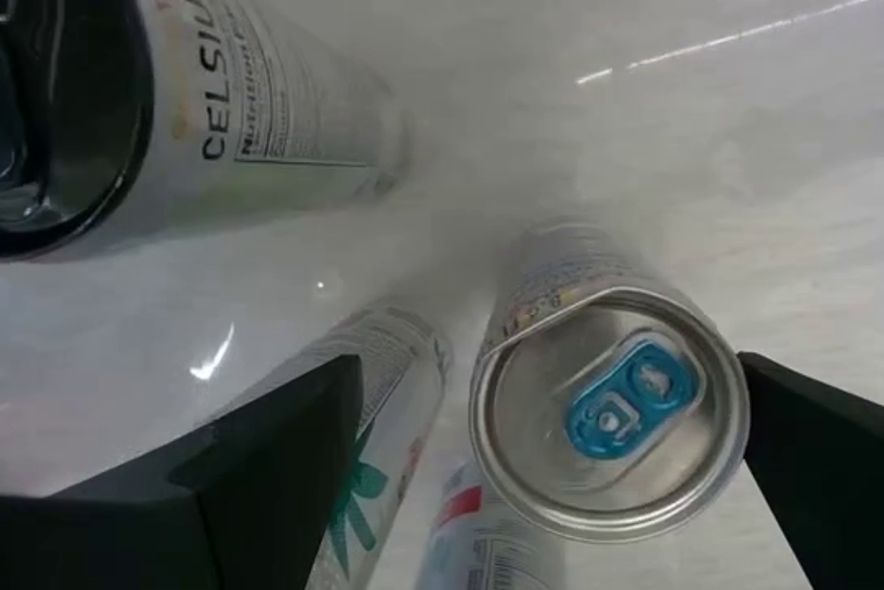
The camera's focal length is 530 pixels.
How far away from the fingertips is the near-edge can near (185, 120)? Tell me briefly. 3.1 inches, roughly.
How far is the silver canned beverage near (611, 410) from my fingertips? Tell me briefly. 0.6 inches from the fingertips.
